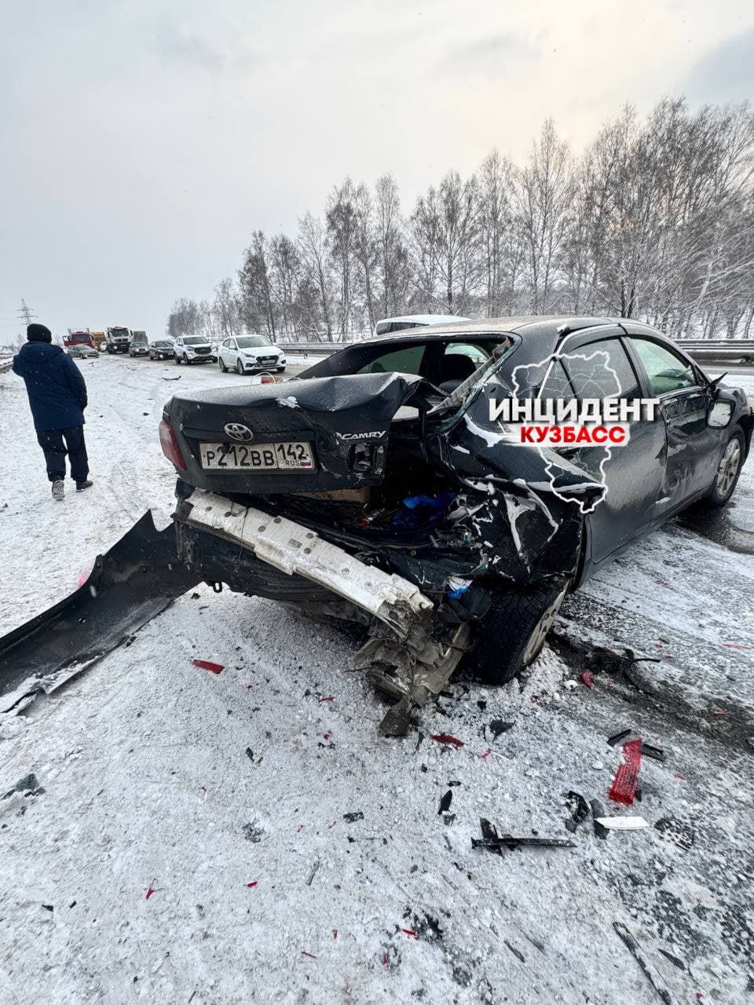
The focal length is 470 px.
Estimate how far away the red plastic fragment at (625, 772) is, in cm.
179.1
